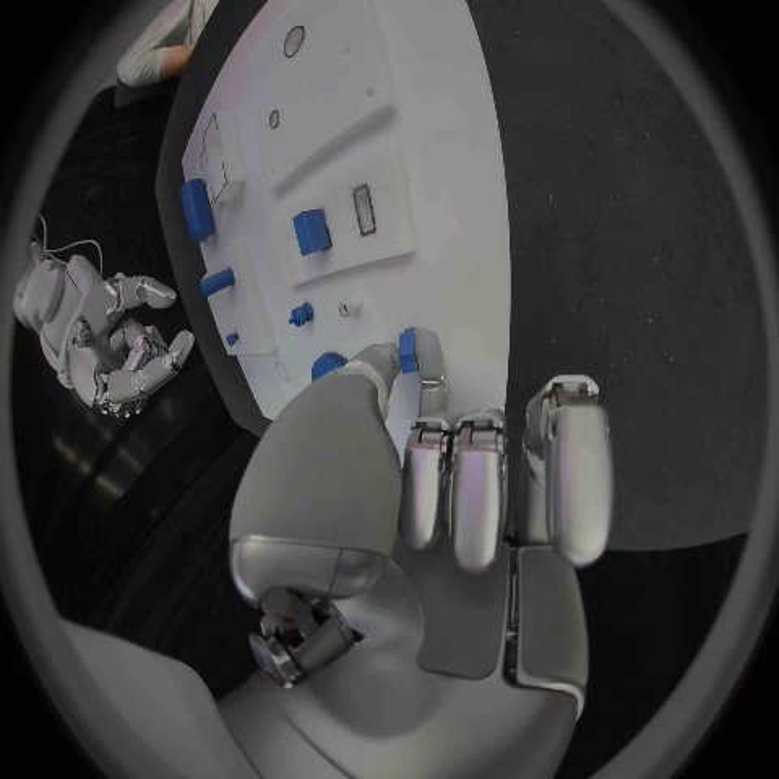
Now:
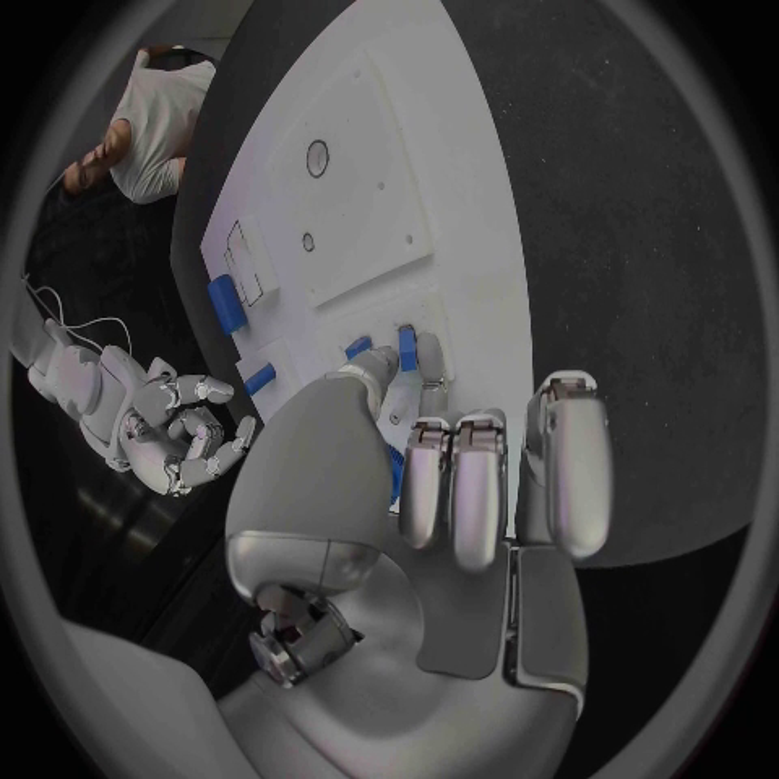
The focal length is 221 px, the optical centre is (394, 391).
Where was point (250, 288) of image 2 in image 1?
[217, 180]
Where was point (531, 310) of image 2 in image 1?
[508, 176]
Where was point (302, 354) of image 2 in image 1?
[261, 253]
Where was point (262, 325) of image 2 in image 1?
[227, 227]
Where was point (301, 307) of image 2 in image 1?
[263, 197]
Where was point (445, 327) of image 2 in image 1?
[405, 188]
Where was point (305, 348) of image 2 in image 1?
[264, 244]
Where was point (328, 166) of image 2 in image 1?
[302, 44]
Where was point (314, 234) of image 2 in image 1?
[280, 110]
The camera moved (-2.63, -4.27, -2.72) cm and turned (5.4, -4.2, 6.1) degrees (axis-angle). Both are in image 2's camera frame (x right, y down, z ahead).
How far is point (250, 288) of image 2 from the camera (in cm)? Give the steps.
Same point in image 1: (217, 180)
Lens distortion: too large to triangulate
Depth ≈ 18.0 cm
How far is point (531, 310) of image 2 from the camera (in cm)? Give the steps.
Same point in image 1: (508, 176)
Lens distortion: too large to triangulate
Depth ≈ 10.7 cm
